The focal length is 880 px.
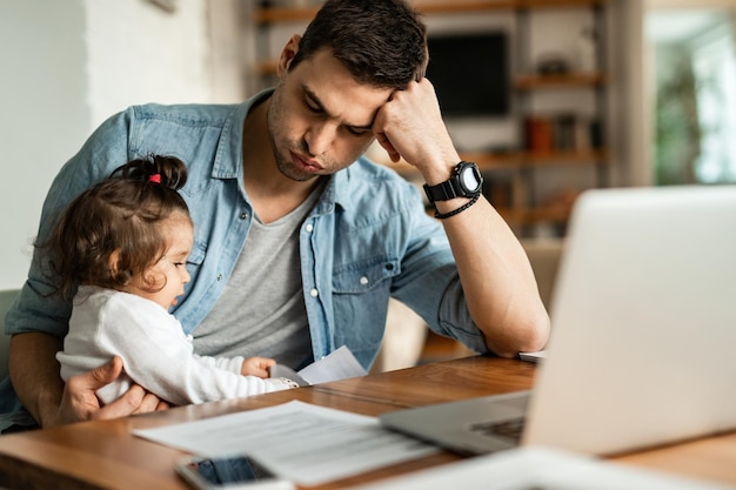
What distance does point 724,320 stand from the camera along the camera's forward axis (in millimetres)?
748

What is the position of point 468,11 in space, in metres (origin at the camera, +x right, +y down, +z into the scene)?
(0.79, -1.83, 6.90)

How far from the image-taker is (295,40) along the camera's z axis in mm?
1577

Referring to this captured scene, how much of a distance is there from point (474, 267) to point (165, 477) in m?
0.80

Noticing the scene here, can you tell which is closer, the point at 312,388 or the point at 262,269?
the point at 312,388

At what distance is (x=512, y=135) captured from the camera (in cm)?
693

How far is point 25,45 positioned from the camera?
2453mm

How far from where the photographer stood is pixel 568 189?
22.7 ft

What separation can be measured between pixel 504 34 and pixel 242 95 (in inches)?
82.6

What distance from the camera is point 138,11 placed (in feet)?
11.9

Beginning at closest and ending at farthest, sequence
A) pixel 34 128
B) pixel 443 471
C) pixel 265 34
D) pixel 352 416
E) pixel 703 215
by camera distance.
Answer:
1. pixel 443 471
2. pixel 703 215
3. pixel 352 416
4. pixel 34 128
5. pixel 265 34

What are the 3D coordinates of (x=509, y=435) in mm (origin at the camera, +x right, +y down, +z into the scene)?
(128, 172, 796)

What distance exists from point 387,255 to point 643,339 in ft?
3.06

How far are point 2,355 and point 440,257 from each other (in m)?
0.79

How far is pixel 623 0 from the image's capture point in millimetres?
6684

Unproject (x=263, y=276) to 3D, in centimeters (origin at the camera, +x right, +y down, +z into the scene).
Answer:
(-19, 6, 159)

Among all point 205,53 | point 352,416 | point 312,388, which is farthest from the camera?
point 205,53

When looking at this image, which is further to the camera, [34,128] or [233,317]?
[34,128]

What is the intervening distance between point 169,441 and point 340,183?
34.8 inches

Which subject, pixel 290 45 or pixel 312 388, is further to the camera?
pixel 290 45

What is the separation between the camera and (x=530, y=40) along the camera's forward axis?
6.91m

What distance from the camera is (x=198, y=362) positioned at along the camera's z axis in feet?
4.03

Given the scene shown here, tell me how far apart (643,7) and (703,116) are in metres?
2.59
